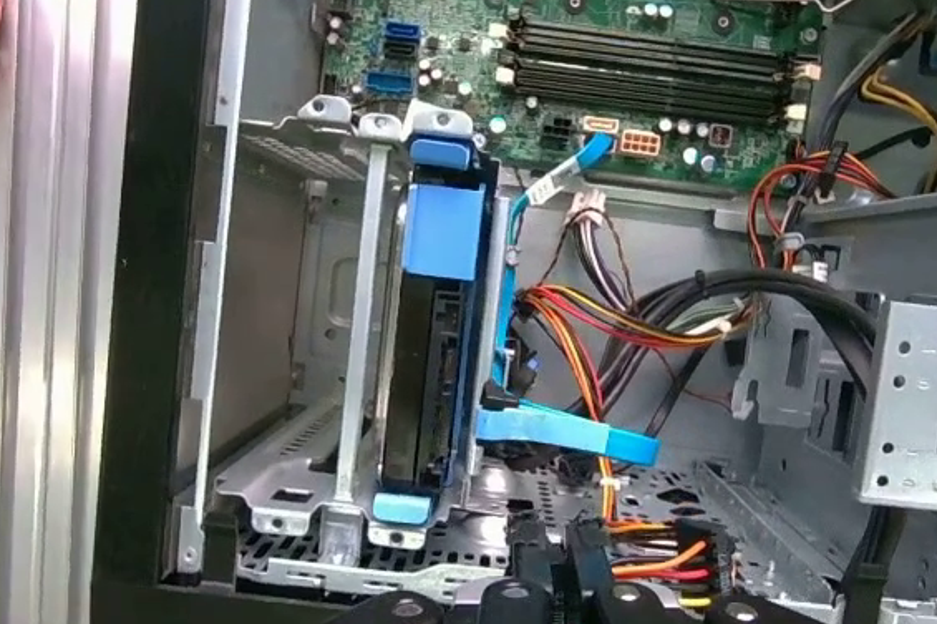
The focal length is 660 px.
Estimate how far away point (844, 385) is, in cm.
34.8
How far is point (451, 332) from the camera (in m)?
0.20
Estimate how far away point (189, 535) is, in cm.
18.7
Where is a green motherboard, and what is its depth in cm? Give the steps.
Location: (559, 19)
Opposite edges: (329, 16), (817, 50)
Apparent span = √((817 - 329)² + (50 - 16)²) = 489 px
Real span ≈ 24.5 cm
Depth = focal length · real span / apparent span = 660 · 24.5 / 489 = 33.1 cm
